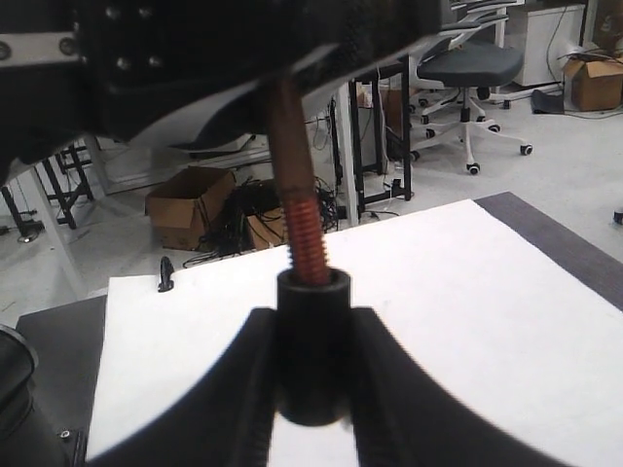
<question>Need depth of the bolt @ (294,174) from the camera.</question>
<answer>In this image, the depth of the bolt @ (294,174) is roughly 10.5 cm.</answer>
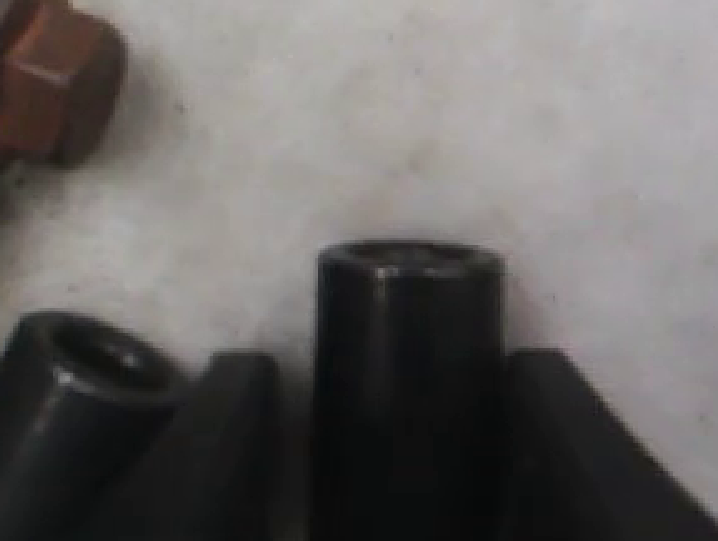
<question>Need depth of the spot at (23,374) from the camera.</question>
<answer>In this image, the depth of the spot at (23,374) is roughly 11.2 cm.</answer>
